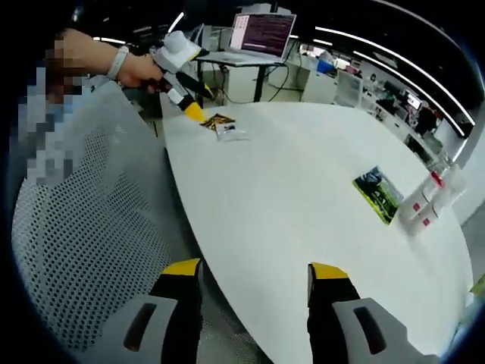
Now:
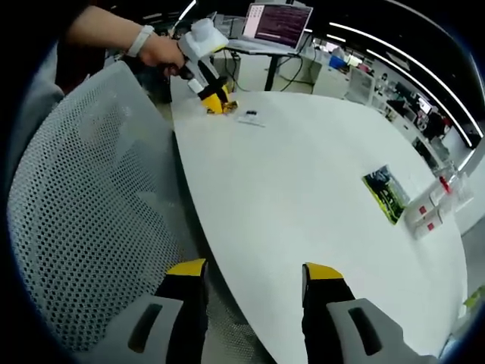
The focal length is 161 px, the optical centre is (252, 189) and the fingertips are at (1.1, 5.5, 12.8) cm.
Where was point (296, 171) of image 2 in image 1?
[285, 180]
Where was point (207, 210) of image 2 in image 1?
[200, 222]
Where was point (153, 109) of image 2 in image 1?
[144, 126]
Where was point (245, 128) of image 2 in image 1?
[235, 139]
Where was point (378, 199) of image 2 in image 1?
[370, 200]
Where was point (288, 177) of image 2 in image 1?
[278, 186]
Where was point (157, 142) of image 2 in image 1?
[150, 158]
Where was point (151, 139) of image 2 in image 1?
[144, 156]
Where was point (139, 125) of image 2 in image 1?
[131, 142]
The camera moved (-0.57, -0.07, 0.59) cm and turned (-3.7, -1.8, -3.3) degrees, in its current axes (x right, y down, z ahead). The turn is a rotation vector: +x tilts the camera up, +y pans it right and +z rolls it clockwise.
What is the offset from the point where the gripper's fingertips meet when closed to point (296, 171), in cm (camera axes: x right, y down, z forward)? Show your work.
In image 1: (285, 180)
Lens distortion: small
Without the rotation = (285, 180) rotated by (3.7, 1.8, 3.3) degrees = (291, 172)
Parallax in x = 291 − 296 = -5 px, too small to triangulate
Depth by eye ≈ 23.7 cm
Right of the camera = (x − centre x) × depth ÷ focal length = (296 − 252) × 23.7 ÷ 161 = 6.5 cm
Down from the camera = (y − centre y) × depth ÷ focal length = (171 − 189) × 23.7 ÷ 161 = -2.6 cm
From the fingertips = (right, down, depth) − fingertips = (6.5, -2.6, 23.7) − (1.1, 5.5, 12.8) = (5.4, -8.1, 10.9) cm
Between the fingers? no
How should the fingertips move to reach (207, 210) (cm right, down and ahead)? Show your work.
In image 1: (200, 222)
Lens distortion: small
Without the rotation = (200, 222) rotated by (3.7, 1.8, 3.3) degrees = (205, 208)
Parallax in x = 205 − 207 = -2 px, too small to triangulate
Depth by eye ≈ 17.8 cm
Right of the camera ≈ -5.2 cm
Down from the camera ≈ 2.4 cm
From the fingertips = (right, down, depth) − fingertips = (-5.2, 2.4, 17.8) − (1.1, 5.5, 12.8) = (-6.3, -3.1, 5.0) cm
Between the fingers? no
